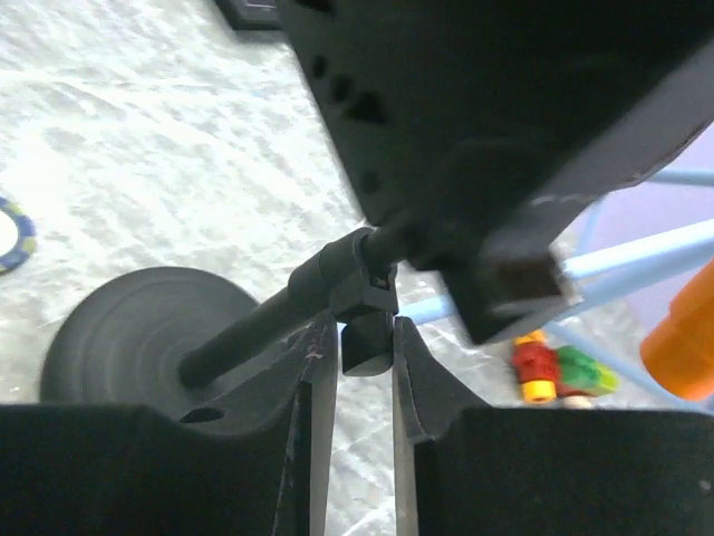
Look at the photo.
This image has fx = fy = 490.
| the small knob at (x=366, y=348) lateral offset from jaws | right by 0.1 centimetres |
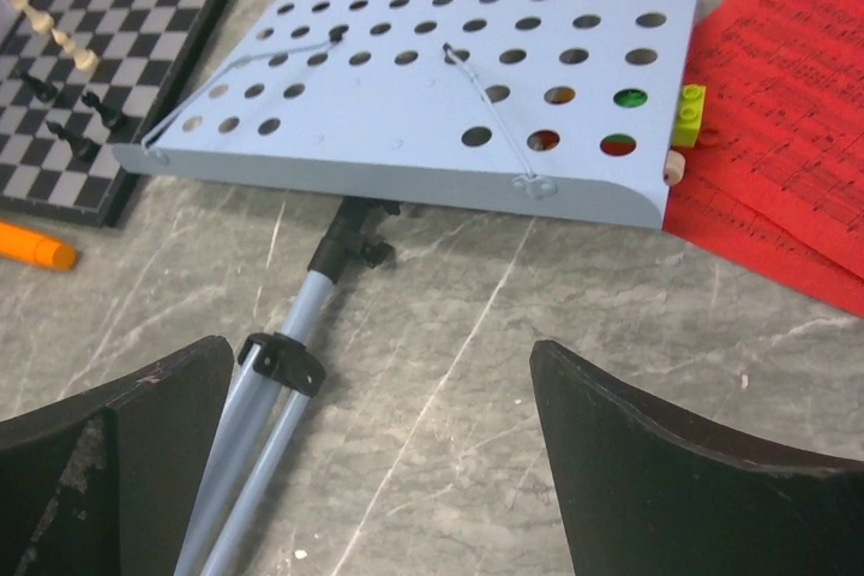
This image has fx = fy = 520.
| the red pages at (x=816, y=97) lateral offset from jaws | right by 28.5 centimetres |
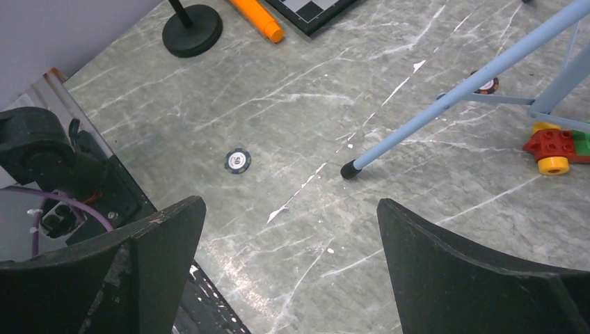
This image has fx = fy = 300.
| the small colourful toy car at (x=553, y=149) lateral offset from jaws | right by 28.8 centimetres |
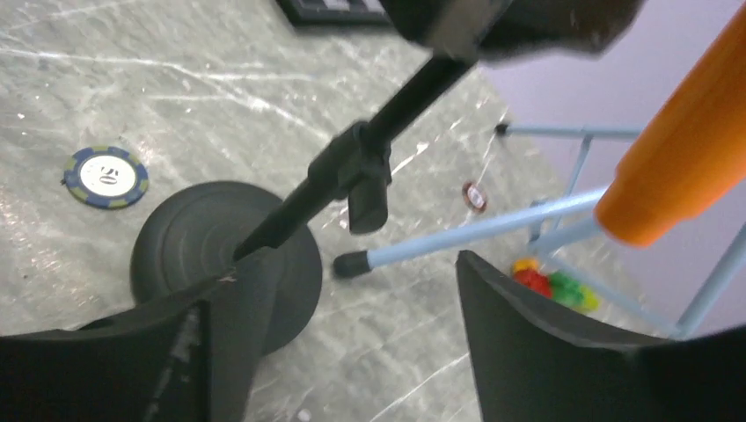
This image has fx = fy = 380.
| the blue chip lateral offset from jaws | left by 15.3 centimetres |
